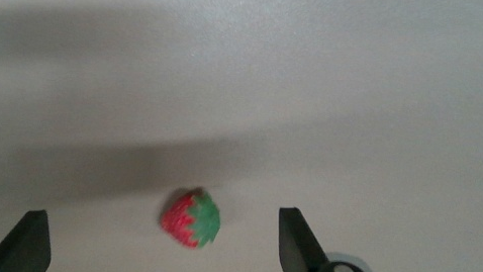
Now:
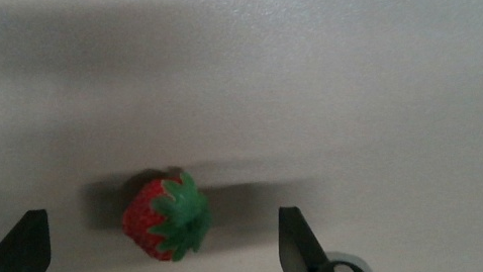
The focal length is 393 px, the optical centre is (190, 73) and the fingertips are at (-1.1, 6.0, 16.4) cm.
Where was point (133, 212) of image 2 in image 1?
[171, 216]
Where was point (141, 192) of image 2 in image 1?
[177, 205]
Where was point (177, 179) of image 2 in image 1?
[200, 195]
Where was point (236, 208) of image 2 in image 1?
[243, 206]
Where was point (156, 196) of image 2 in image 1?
[188, 207]
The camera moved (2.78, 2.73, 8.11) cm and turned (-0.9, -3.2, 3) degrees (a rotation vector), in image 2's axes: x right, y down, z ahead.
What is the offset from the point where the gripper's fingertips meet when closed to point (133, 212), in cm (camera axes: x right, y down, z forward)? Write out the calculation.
Same point in image 1: (171, 216)
Lens distortion: small
Corrected for the turn = (171, 216) rotated by (0.9, 3.2, -3) degrees = (200, 209)
Shift in x = 200 - 133 = 67 px
Pixels from centre = 200 - 190 = 10 px
Depth = (focal length * move right - pixels from centre * move ahead) / shift = (393 * 2.78 - 10 * 8.11) / 67 = (1092.54 - 81.1) / 67 = 1011.44 / 67 = 15.1 cm
Right of the camera = (x - centre x) * depth / focal length = (133 - 190) * 15.1 / 393 = -2.2 cm
Down from the camera = (y - centre y) * depth / focal length = (212 - 73) * 15.1 / 393 = 5.3 cm
Offset = (right, down, depth) - fingertips = (-2.2, 5.3, 15.1) - (-1.1, 6.0, 16.4) = (-1.1, -0.7, -1.3) cm
Between the fingers? yes
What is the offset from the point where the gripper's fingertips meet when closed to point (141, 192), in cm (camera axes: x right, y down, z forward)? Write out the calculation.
Same point in image 1: (177, 205)
Lens distortion: small
Corrected for the turn = (177, 205) rotated by (0.9, 3.2, -3) degrees = (206, 198)
Shift in x = 206 - 141 = 65 px
Pixels from centre = 206 - 190 = 16 px
Depth = (focal length * move right - pixels from centre * move ahead) / shift = (393 * 2.78 - 16 * 8.11) / 65 = (1092.54 - 129.76) / 65 = 962.78 / 65 = 14.8 cm
Right of the camera = (x - centre x) * depth / focal length = (141 - 190) * 14.8 / 393 = -1.8 cm
Down from the camera = (y - centre y) * depth / focal length = (192 - 73) * 14.8 / 393 = 4.5 cm
Offset = (right, down, depth) - fingertips = (-1.8, 4.5, 14.8) - (-1.1, 6.0, 16.4) = (-0.7, -1.5, -1.6) cm
Between the fingers? maybe
